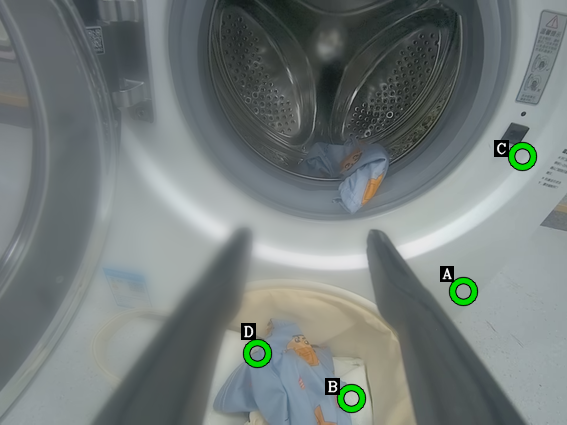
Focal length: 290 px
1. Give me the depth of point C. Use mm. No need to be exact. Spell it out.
Two hundred ninety-five millimetres
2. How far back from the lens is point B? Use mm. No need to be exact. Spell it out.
Four hundred thirty-nine millimetres
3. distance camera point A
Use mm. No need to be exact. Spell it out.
Four hundred thirty-five millimetres
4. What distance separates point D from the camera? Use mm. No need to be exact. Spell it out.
Three hundred eighty millimetres
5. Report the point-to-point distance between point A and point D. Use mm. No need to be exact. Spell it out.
Three hundred thirty millimetres
